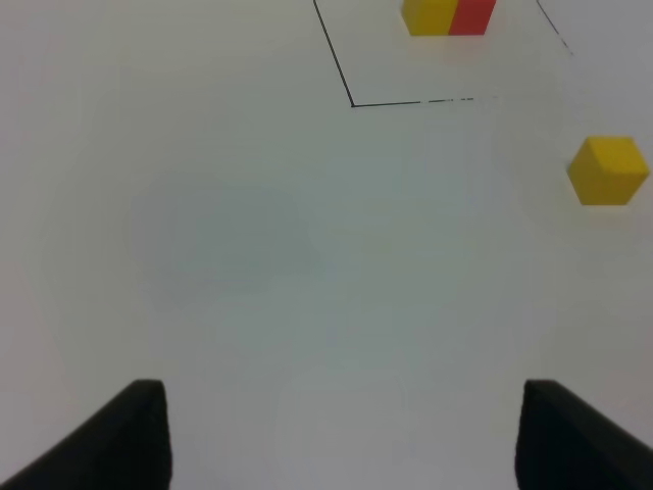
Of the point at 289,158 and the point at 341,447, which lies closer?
the point at 341,447

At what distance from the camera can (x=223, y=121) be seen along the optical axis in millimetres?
481

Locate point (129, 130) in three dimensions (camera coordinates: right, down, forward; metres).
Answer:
(-0.151, -0.088, 0.463)

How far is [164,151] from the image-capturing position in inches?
17.87

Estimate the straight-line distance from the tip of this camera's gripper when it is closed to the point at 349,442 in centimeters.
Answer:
22.5

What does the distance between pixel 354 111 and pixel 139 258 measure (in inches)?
8.49

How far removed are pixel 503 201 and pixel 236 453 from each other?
0.388 m

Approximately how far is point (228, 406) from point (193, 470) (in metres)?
0.019

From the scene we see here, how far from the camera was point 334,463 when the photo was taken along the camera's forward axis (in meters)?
0.328

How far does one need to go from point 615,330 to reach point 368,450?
18.8 centimetres

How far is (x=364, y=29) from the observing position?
0.578m

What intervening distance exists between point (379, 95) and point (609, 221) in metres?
0.208

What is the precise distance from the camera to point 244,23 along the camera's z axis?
56.1cm

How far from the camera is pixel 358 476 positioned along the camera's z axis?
325mm

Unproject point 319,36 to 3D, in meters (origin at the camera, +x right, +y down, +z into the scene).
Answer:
(-0.011, -0.192, 0.563)

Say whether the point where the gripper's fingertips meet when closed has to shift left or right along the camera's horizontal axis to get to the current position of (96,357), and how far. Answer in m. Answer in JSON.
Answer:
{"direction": "left", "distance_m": 0.135}

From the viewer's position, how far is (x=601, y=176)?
45.0 cm

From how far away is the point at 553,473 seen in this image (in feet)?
0.284

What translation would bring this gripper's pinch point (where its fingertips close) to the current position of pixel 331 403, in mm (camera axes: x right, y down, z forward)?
(-4, 57, 225)

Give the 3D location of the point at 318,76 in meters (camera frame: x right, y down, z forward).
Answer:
(-0.011, -0.147, 0.529)

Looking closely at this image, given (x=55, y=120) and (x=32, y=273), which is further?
(x=55, y=120)

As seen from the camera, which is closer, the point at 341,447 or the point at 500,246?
the point at 341,447

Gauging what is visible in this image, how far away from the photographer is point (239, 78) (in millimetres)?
515

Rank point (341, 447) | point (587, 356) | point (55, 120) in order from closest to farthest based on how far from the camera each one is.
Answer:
point (341, 447), point (587, 356), point (55, 120)

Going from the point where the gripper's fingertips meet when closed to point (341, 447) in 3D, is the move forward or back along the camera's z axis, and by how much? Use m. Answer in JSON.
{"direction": "forward", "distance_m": 0.210}

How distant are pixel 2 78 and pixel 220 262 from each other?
0.807ft

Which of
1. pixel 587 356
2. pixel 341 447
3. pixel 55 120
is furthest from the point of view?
pixel 55 120
